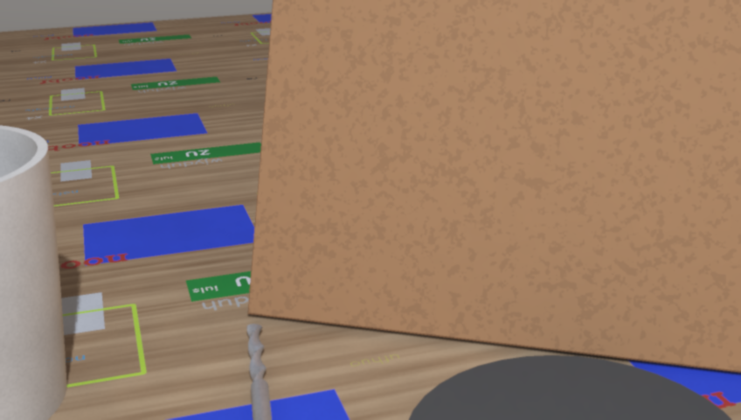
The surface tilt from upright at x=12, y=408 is 5 degrees.
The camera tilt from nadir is 68 degrees.
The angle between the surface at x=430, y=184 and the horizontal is 68 degrees.
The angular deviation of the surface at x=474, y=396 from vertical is 90 degrees.
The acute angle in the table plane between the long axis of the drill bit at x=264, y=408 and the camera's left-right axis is 81 degrees.
